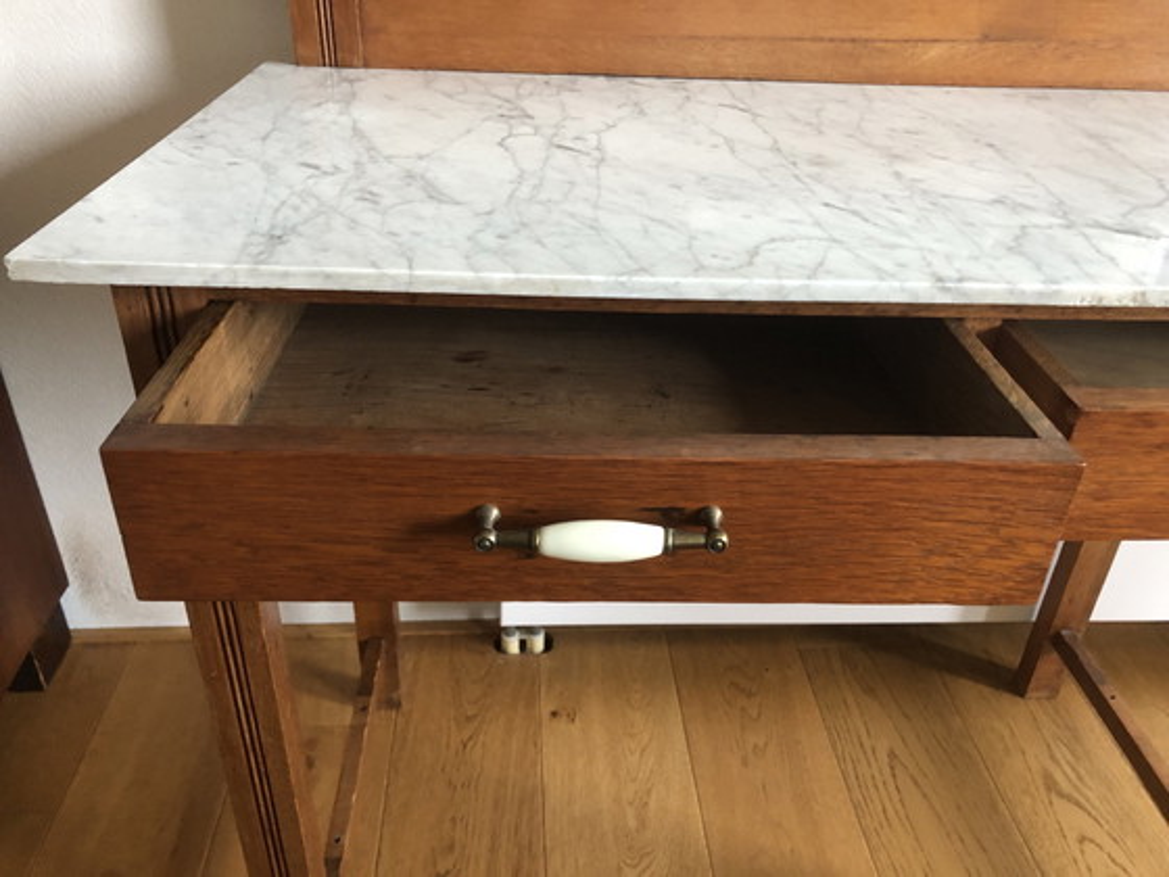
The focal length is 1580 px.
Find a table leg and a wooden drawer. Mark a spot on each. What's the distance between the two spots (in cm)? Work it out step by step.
Table leg: at (1063, 614), depth ~ 126.3 cm
Wooden drawer: at (570, 445), depth ~ 74.4 cm
Gap in the image plane ~ 41.2 cm
Depth gap = 126.3 - 74.4 = 51.9 cm
Total distance = sqrt(gap in the image plane**2 + depth gap**2) = sqrt(41.2**2 + 51.9**2) = 66.3 cm
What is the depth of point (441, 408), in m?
0.891
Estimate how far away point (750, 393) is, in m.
0.918
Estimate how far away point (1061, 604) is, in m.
1.257
